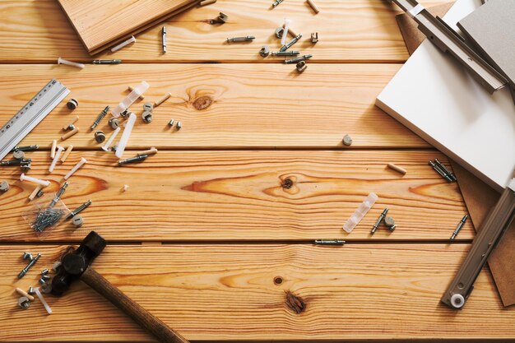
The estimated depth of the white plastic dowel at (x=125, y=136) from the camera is 117cm.
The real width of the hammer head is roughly 3cm.
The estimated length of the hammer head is 11cm.
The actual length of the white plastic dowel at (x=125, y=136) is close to 7cm.
